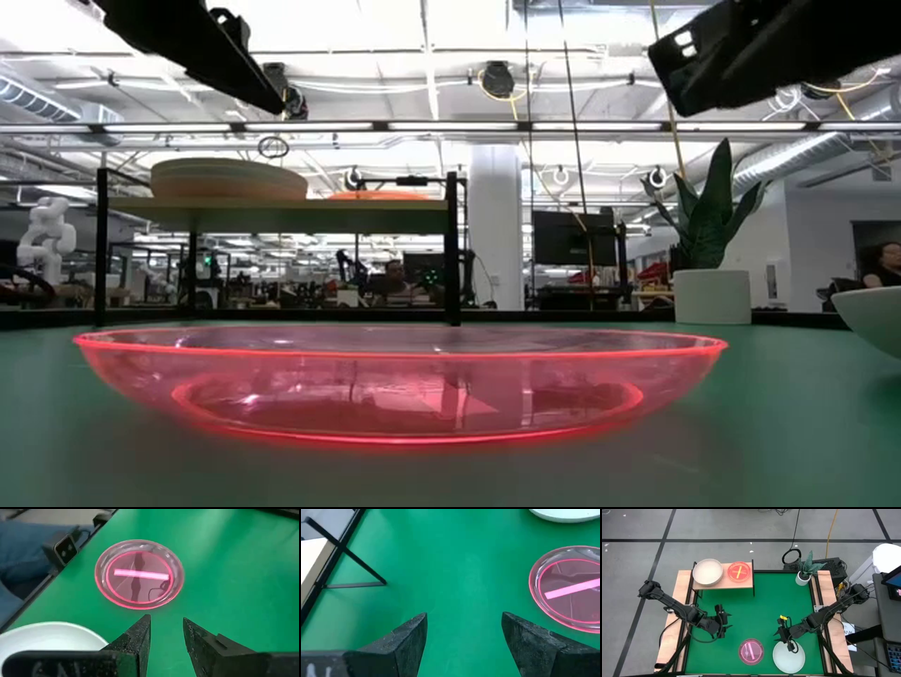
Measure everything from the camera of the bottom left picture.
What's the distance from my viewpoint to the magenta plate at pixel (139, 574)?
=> I'd say 28.0 cm.
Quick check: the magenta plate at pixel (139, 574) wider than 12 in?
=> No.
